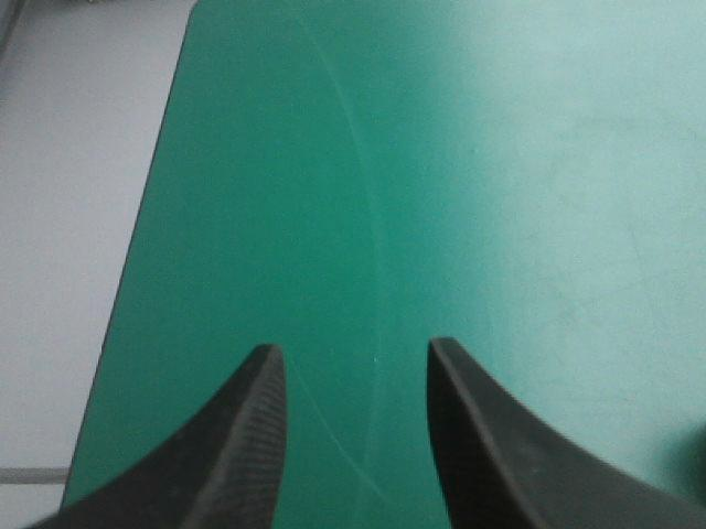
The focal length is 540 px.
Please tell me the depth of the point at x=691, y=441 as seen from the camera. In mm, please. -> 269 mm
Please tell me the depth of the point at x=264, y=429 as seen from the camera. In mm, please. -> 96 mm
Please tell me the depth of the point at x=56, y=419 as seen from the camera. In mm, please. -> 369 mm
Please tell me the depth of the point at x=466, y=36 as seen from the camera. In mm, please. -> 433 mm
